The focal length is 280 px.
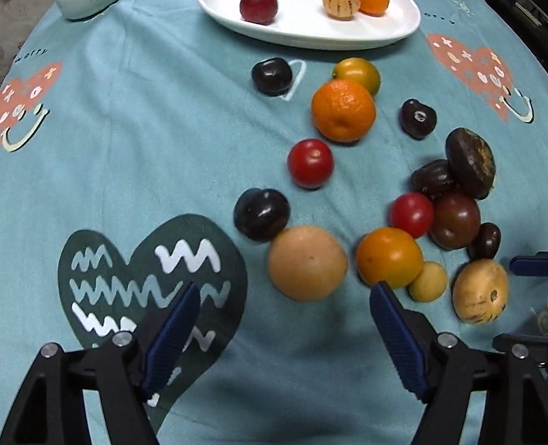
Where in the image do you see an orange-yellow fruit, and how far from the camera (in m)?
(389,257), 0.141 m

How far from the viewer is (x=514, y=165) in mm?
198

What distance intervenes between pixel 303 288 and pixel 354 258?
4.5 centimetres

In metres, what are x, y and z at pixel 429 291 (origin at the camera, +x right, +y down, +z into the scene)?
(0.095, 0.044, 0.147)

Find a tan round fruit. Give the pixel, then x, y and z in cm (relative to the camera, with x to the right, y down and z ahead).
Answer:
[307, 263], at (1.7, 2.1, 14.2)

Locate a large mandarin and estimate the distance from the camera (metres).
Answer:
[343, 110], 0.164 metres

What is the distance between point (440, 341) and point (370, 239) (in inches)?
3.37

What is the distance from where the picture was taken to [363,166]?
0.19m

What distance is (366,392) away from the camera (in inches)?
5.61

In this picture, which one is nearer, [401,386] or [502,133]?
[401,386]

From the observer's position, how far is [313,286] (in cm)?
14.3

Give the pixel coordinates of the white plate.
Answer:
[310, 22]

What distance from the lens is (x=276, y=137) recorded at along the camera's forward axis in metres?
0.19

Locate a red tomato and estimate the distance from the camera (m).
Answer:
[310,162], 0.161 m

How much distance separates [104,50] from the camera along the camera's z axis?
0.726 feet

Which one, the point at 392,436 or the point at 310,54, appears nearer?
the point at 392,436

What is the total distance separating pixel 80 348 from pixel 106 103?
202 millimetres

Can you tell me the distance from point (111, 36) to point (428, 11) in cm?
43.1

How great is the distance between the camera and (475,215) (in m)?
0.15

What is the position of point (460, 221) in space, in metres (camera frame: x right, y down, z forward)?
(0.118, 0.001, 0.147)

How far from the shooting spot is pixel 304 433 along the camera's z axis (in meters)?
0.13

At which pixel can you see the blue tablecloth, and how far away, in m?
[126,141], 0.188 m

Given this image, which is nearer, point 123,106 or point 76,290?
point 76,290
